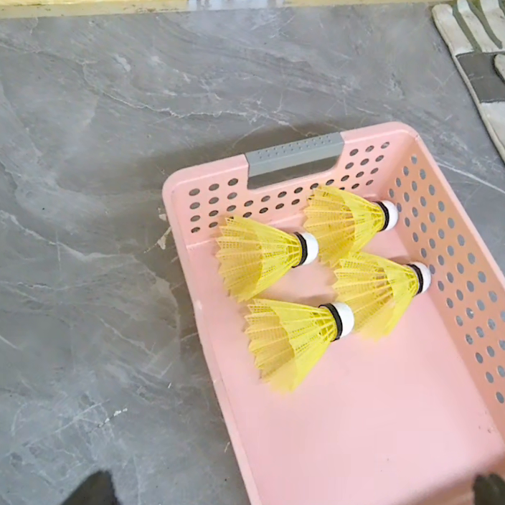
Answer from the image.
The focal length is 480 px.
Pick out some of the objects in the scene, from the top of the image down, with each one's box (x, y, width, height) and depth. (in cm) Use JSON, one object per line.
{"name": "yellow shuttlecock", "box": [305, 187, 93, 78], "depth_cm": 38.8}
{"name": "yellow shuttlecock", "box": [217, 217, 101, 84], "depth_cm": 35.6}
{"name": "yellow shuttlecock", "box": [334, 252, 99, 86], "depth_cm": 36.6}
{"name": "yellow shuttlecock", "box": [246, 299, 108, 92], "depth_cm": 33.7}

